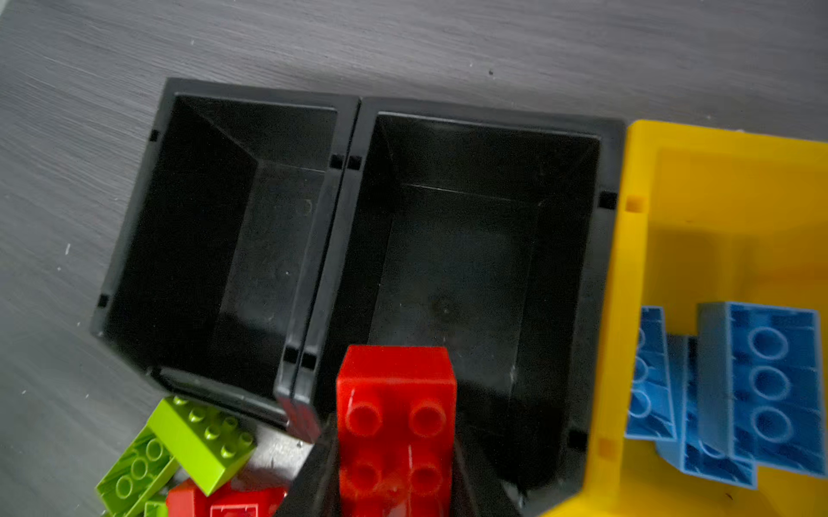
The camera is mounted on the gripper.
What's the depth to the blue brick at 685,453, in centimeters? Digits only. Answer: 14.6
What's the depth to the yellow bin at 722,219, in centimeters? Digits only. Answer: 15.9
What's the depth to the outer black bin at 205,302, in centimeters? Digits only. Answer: 21.4
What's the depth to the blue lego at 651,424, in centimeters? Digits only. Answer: 14.7
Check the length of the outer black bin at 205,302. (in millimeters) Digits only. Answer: 180
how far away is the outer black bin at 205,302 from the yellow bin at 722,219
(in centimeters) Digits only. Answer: 32.8
